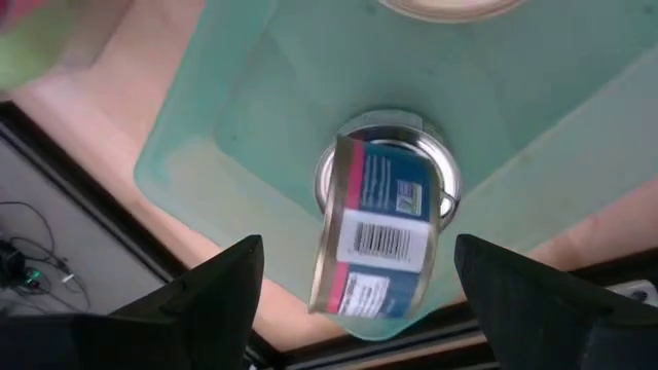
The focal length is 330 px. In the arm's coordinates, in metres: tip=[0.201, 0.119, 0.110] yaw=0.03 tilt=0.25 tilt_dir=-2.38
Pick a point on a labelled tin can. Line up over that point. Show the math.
Labelled tin can: at (382, 209)
Going straight down, the gripper lands at: (374, 176)
Gap right in the image ≈ 0.005 m
Gap up in the image ≈ -0.011 m
Image right, in the arm's axes = (cos(yaw), sin(yaw)) = (cos(0.03), sin(0.03)) = (1.000, 0.030)
Image up, in the arm's axes = (-sin(yaw), cos(yaw)) = (-0.030, 1.000)
Move = gap right × image right + gap up × image up = 0.005 × (1.000, 0.030) + (-0.011) × (-0.030, 1.000) = (0.005, -0.011) m
Goal = tip + move = (0.201, 0.119) + (0.005, -0.011) = (0.206, 0.108) m
Length of the move = √(0.005² + (-0.011)²) = 0.012 m
Already lined up (within 0.02 m)? 0.012 < 0.02, so yes
